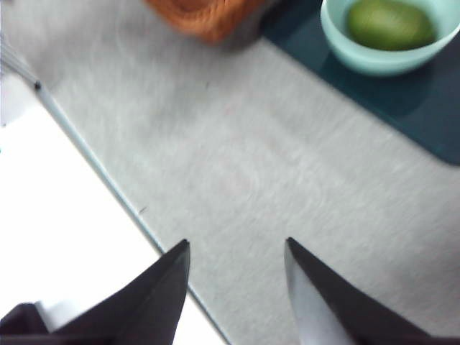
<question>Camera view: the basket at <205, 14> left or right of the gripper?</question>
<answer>Left.</answer>
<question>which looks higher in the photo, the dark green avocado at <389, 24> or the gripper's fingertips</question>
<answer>The dark green avocado at <389, 24>.</answer>
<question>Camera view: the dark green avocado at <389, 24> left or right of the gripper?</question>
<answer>Right.</answer>
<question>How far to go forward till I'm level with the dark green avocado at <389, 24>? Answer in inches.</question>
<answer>8.3in.</answer>
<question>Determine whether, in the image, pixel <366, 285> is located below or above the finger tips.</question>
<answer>Below.</answer>
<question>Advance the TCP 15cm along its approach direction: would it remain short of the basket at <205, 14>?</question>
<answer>Yes.</answer>
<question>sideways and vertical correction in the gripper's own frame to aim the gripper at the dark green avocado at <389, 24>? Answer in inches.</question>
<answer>Right 5.3in, then up 3.5in.</answer>
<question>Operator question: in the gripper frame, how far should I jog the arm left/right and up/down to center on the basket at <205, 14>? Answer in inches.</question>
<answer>Left 1.2in, then up 4.0in.</answer>
